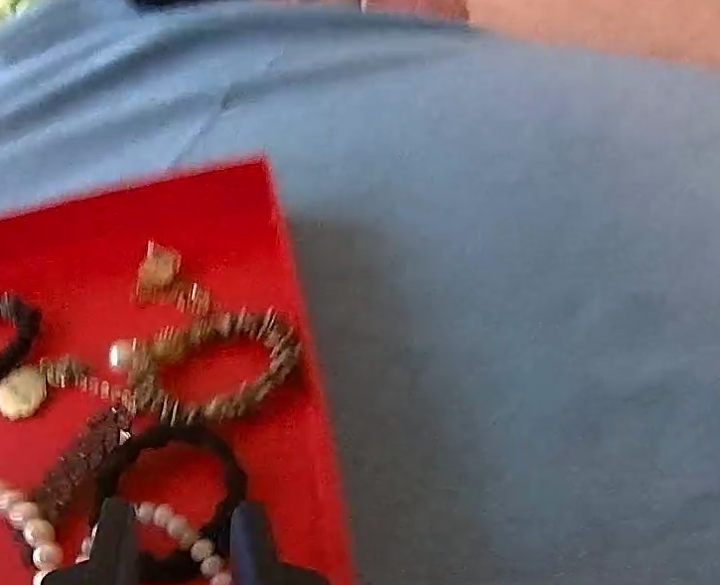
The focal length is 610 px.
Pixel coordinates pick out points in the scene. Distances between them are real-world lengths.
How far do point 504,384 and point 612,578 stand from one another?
8.3 cm

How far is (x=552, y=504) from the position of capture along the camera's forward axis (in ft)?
0.619

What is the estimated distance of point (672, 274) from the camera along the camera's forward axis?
10.33 inches

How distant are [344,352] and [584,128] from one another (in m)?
0.230

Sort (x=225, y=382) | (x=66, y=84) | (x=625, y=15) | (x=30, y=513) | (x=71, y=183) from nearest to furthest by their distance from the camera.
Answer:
(x=30, y=513) → (x=225, y=382) → (x=71, y=183) → (x=66, y=84) → (x=625, y=15)

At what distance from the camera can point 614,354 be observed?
0.232 m

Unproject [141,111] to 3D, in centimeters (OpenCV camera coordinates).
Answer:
(-14.6, -13.0, 39.5)

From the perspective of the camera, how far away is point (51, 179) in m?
0.352

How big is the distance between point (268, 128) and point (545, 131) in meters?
0.174

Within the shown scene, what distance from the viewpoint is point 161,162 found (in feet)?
1.174

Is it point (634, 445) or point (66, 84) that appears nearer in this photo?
point (634, 445)

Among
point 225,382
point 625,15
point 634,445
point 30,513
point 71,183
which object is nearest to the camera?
point 30,513

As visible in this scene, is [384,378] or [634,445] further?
[384,378]

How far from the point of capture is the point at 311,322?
0.253 m

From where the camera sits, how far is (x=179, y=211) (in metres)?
0.290

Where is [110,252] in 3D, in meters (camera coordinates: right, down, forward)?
(-0.124, -0.022, 0.288)

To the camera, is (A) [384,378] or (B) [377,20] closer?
(A) [384,378]

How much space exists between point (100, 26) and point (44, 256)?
0.346 metres

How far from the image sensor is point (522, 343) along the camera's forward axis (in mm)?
239

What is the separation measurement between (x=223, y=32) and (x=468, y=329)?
0.354 m

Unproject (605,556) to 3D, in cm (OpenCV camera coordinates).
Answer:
(8.4, 7.9, 17.3)

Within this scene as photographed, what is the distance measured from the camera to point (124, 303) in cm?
26.2

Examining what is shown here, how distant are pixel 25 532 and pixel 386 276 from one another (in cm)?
18.0
